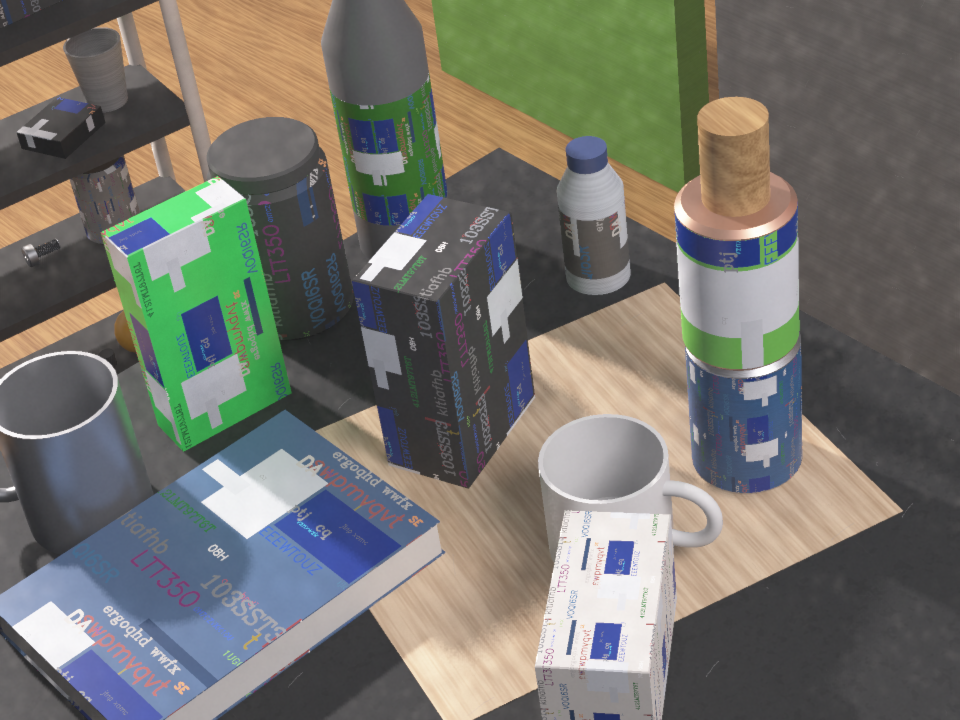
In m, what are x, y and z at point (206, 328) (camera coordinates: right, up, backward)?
(-0.189, 0.022, -1.343)

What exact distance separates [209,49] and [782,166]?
6.163 ft

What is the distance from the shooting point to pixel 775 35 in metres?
1.724

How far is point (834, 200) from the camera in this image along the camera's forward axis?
1777mm

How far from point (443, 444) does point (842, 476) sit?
0.267 m

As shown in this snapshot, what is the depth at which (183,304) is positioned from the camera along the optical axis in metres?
1.321

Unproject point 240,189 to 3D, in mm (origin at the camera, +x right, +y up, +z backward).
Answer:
(-170, 121, -1380)

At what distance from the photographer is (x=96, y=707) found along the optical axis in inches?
46.14

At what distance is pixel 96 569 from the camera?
1.262 m

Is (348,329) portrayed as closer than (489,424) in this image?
No

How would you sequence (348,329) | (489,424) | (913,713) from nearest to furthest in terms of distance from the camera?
(913,713), (489,424), (348,329)

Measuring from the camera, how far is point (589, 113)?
305.3cm

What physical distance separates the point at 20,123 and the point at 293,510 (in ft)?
4.820

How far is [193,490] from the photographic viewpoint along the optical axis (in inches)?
51.56

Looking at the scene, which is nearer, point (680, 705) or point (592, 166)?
point (680, 705)

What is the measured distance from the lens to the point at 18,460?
1269 millimetres

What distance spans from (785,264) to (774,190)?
0.045 metres
